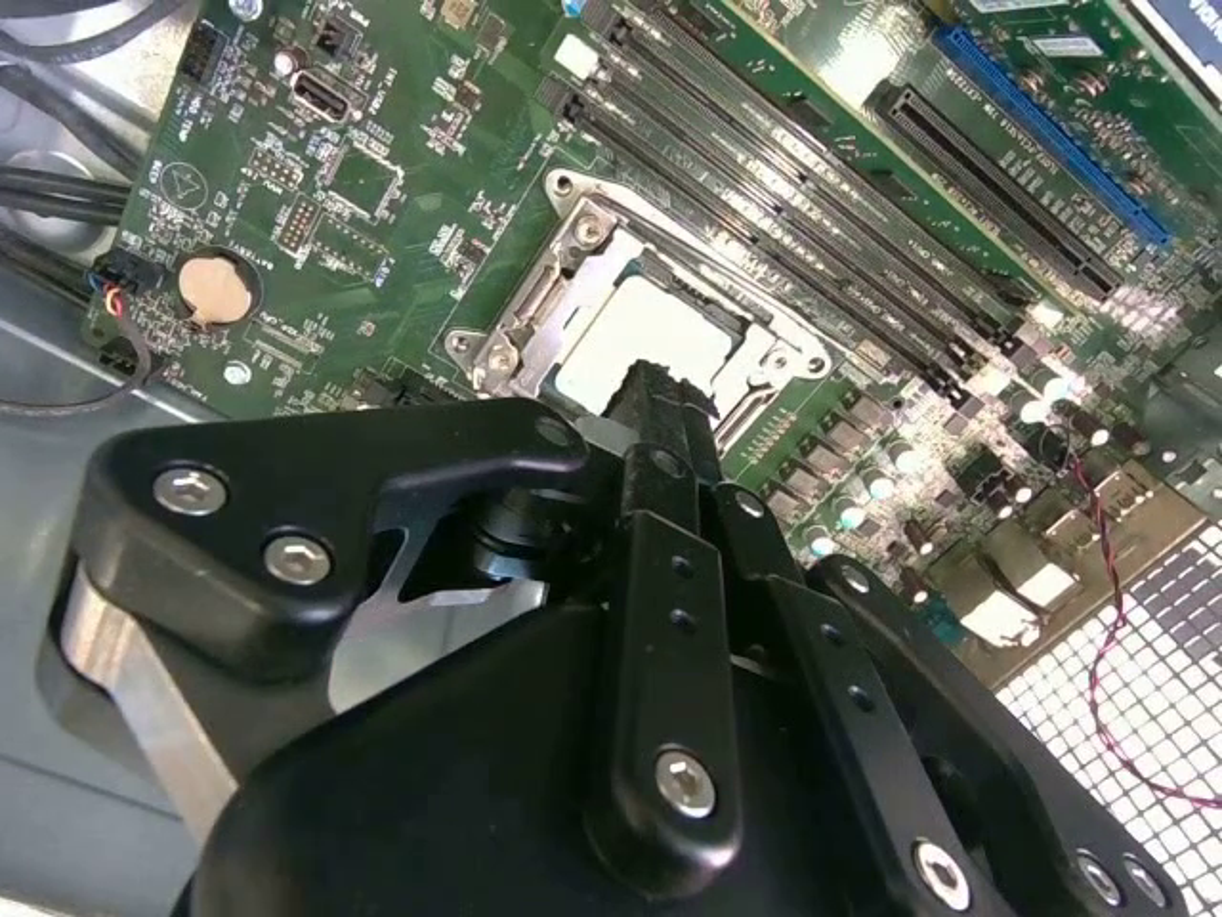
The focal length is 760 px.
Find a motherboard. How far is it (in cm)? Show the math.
Pixel: (919, 234)
Opposite edges: (178, 73), (1187, 348)
Apparent size = √((1187 - 178)² + (348 - 73)²) = 1046 px
Physical size ≈ 30.3 cm
Depth = focal length · physical size / apparent size = 760 · 30.3 / 1046 = 22.0 cm
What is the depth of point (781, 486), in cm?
25.6
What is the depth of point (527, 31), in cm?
18.8
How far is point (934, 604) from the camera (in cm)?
28.3
